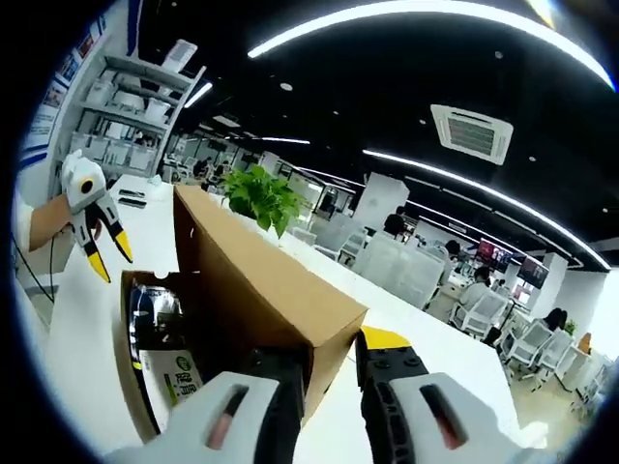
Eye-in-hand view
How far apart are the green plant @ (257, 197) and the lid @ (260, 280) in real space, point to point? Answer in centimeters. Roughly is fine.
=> ~67 centimeters
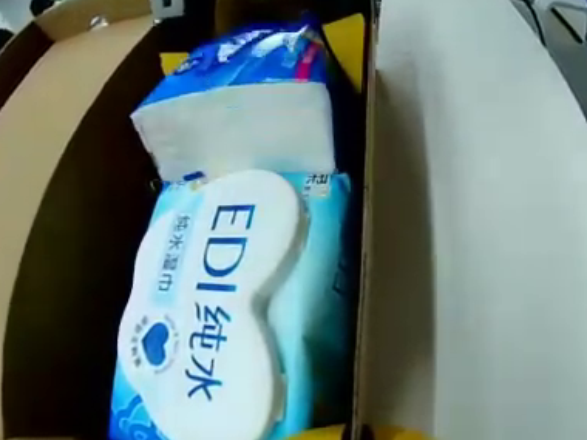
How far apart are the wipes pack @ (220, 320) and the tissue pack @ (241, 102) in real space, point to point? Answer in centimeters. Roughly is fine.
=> ~8 centimeters
